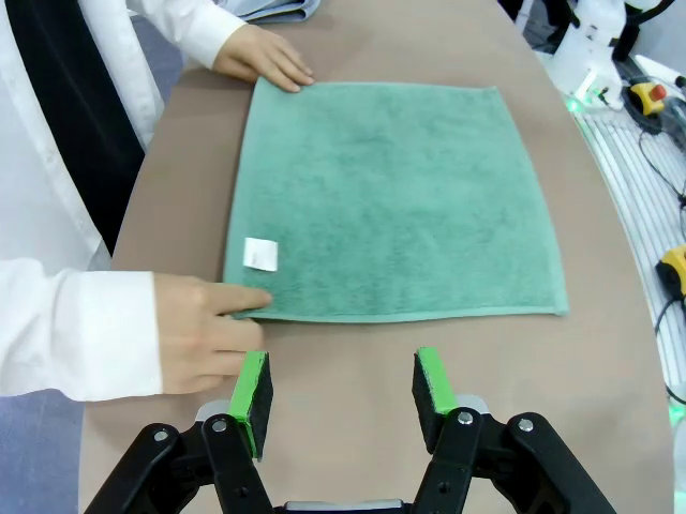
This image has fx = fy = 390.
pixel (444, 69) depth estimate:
52.2 cm
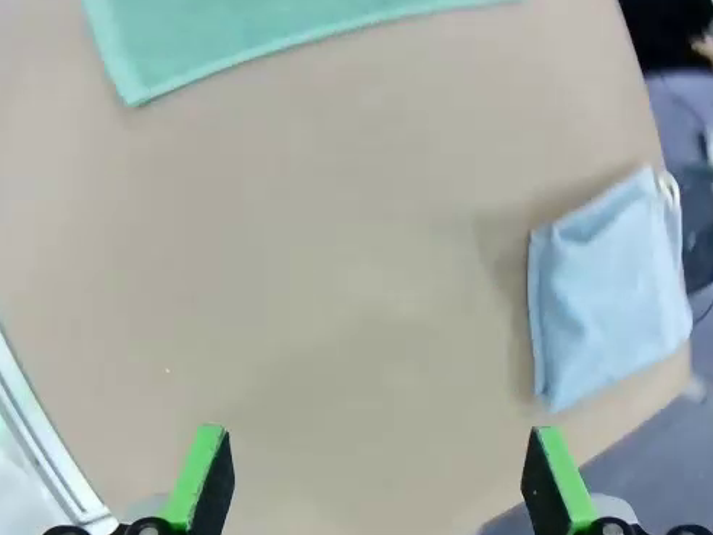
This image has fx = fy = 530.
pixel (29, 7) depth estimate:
29.9 cm
